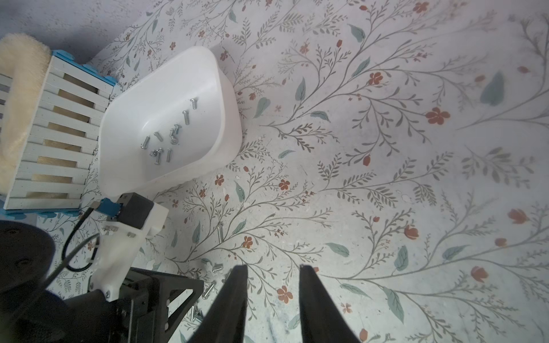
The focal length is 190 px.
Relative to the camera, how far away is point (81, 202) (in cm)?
43.1

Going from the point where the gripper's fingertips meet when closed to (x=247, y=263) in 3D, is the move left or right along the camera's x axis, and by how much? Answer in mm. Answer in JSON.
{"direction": "left", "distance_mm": 33}

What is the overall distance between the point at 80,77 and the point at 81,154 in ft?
0.497

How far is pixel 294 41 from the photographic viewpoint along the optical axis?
0.928 ft

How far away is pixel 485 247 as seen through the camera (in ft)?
0.563

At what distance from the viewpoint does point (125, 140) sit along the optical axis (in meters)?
0.352

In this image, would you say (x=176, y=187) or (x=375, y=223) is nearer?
(x=375, y=223)

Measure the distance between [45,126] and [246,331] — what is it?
19.72 inches

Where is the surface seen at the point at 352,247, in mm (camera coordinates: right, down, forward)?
(89, 82, 212)

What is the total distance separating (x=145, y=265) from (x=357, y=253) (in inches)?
13.27

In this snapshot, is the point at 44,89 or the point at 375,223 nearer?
the point at 375,223

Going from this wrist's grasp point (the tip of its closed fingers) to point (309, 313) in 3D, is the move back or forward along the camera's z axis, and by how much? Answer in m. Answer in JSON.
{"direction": "back", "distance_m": 0.023}

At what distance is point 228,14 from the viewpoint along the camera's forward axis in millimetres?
345

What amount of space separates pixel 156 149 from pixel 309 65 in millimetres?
298

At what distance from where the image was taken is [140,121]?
365 mm

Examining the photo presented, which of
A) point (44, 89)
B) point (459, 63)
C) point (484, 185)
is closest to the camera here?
point (484, 185)

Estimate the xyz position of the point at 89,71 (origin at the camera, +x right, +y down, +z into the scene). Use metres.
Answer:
(-0.389, -0.191, 0.407)

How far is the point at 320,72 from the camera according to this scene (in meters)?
0.260

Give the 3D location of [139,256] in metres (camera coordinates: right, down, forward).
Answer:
(-0.231, 0.144, 0.334)

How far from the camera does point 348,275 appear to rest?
209mm

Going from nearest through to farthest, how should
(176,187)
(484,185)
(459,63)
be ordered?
(484,185) < (459,63) < (176,187)

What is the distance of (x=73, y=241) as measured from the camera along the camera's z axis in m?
0.417

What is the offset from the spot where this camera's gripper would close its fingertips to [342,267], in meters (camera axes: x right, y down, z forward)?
(0.078, 0.052, 0.117)

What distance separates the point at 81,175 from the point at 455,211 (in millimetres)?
652

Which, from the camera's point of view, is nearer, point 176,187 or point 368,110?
point 368,110

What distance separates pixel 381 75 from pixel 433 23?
0.241ft

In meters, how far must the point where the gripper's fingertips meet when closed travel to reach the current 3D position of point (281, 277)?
0.160
